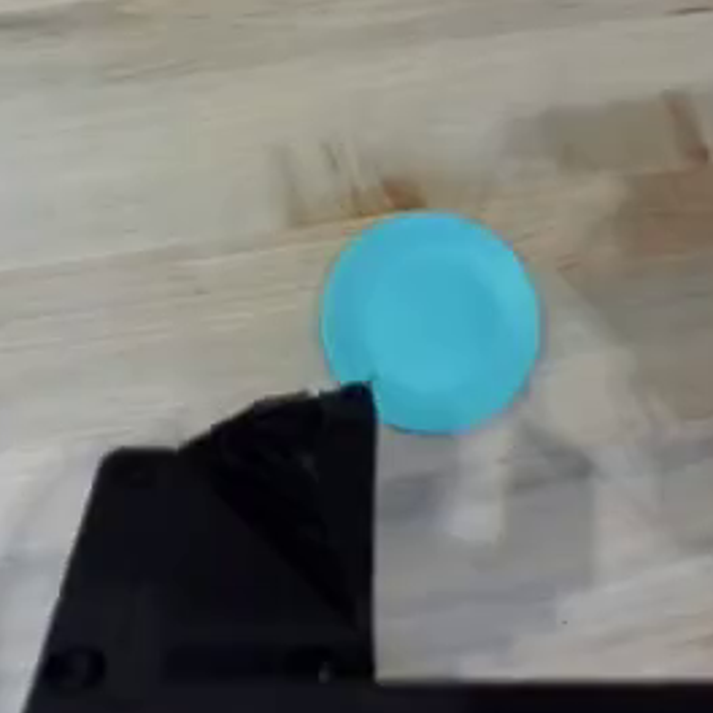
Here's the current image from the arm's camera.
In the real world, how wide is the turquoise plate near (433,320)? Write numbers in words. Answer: five inches
